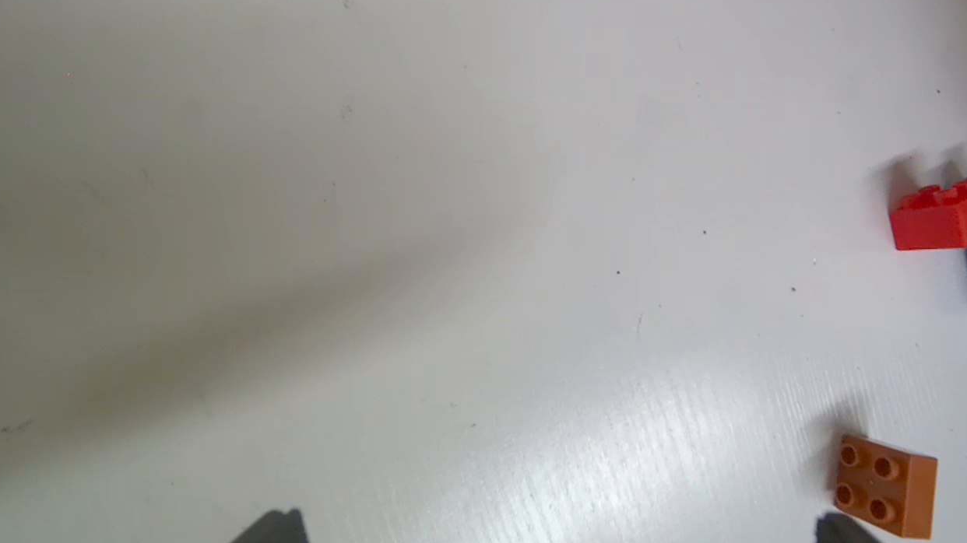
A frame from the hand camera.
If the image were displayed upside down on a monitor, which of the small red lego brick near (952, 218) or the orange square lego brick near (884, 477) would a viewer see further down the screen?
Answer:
The small red lego brick.
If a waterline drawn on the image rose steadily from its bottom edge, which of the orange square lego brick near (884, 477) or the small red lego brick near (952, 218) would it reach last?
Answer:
The small red lego brick.
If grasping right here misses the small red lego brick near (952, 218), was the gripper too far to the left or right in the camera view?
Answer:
Left.
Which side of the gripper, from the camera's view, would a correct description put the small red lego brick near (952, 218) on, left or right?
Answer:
Right.
